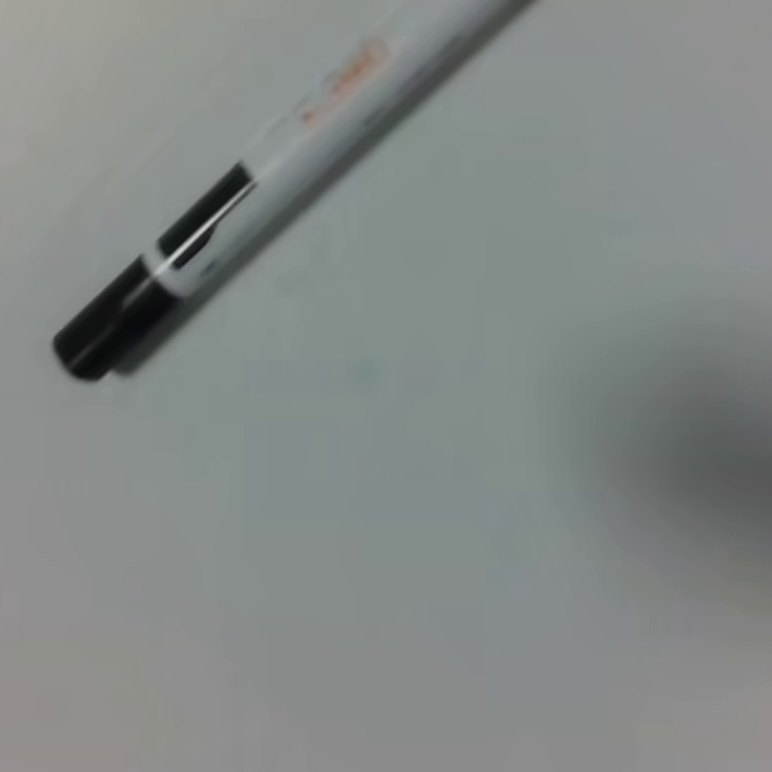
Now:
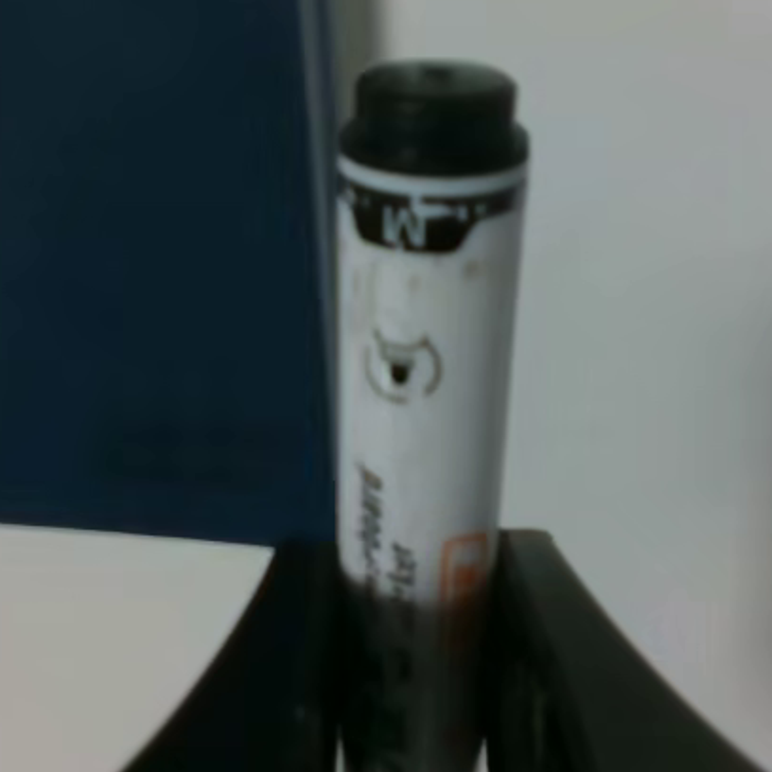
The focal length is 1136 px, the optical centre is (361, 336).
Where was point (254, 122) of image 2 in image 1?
out of view
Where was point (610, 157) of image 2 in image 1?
[69, 155]
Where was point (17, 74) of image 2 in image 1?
out of view
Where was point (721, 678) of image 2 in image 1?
[239, 631]
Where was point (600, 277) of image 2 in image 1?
[78, 261]
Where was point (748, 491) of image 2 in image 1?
[232, 447]
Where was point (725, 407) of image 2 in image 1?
[201, 372]
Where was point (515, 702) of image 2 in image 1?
on the gripper
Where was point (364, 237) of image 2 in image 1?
moved
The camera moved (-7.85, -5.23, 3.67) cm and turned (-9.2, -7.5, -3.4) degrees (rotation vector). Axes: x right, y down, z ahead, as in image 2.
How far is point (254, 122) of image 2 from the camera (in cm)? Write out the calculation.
In image 1: out of view, so can't triangulate
Estimated depth ≈ 21.6 cm
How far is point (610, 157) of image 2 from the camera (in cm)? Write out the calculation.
In image 1: (69, 155)
Lens distortion: small
Without the rotation = (69, 155) rotated by (9.2, 7.5, 3.4) degrees = (232, -45)
Shift in x = 232 - 610 = -378 px
Pixels from centre = 232 - 361 = -129 px
Depth = (focal length * move right - pixels from centre * move ahead) / shift = (1136 * (-7.85) - (-129) * 3.67) / (-378) = (-8917.6 - (-473.43)) / (-378) = -8444.17 / (-378) = 22.3 cm
